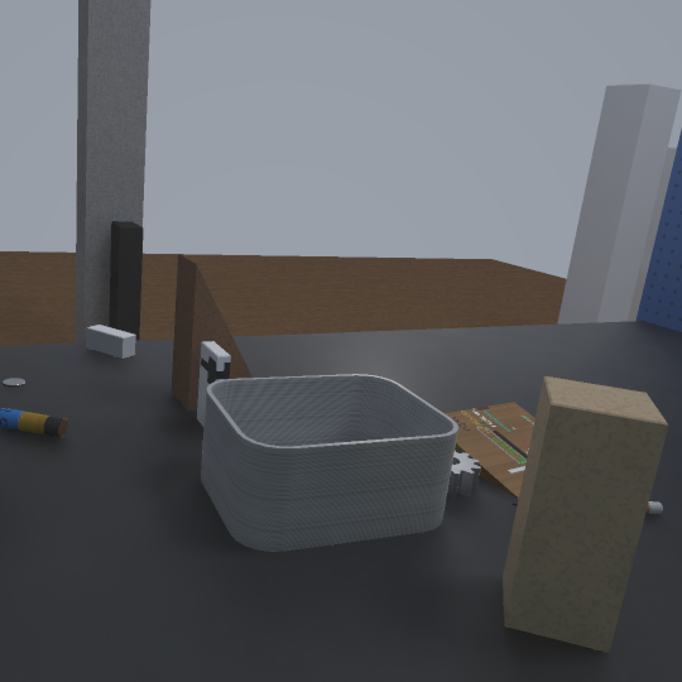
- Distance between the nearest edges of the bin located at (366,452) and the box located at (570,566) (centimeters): 5.4
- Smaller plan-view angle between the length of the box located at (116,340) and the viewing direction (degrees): 66
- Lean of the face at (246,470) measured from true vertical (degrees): 0
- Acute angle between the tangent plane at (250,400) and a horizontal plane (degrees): 90
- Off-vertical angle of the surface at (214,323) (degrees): 0
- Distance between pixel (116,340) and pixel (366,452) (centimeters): 37.0
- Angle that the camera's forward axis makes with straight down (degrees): 75
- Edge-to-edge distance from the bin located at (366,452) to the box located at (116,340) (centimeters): 24.2
